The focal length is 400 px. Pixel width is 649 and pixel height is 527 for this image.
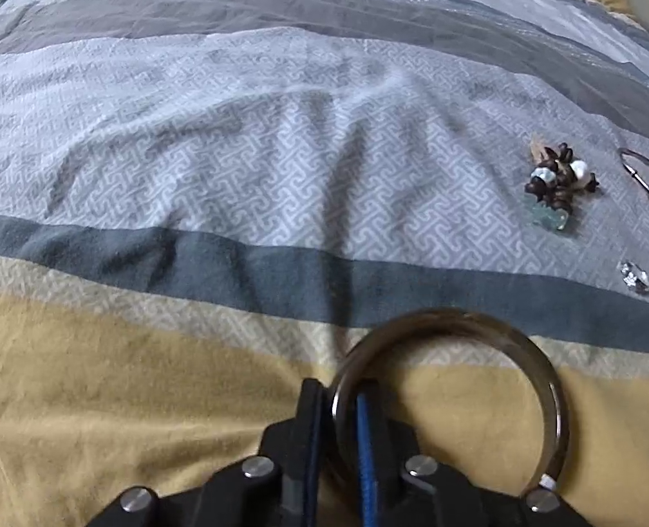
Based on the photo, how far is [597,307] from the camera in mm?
128

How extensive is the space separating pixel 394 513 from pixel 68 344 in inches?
4.01

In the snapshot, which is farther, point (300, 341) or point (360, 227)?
point (360, 227)

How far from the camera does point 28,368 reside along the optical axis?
94 mm

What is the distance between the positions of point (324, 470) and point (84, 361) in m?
0.075

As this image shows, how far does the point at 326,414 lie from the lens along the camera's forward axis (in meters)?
0.100

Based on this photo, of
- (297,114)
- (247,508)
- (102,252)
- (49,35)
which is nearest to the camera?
(247,508)

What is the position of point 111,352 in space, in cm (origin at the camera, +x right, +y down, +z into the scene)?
(-6.3, 2.5, 10.2)

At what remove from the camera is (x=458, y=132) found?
0.177 metres

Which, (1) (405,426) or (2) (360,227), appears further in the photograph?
(2) (360,227)

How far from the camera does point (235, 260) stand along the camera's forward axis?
0.411 feet

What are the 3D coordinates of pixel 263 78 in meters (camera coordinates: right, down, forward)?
(-0.033, -0.098, 0.191)

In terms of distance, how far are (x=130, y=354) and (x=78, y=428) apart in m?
0.027

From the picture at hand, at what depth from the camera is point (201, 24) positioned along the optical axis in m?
0.245

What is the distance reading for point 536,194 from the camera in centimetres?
15.4

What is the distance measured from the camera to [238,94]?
0.582 feet

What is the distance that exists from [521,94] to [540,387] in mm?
199

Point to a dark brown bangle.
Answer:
[542, 369]
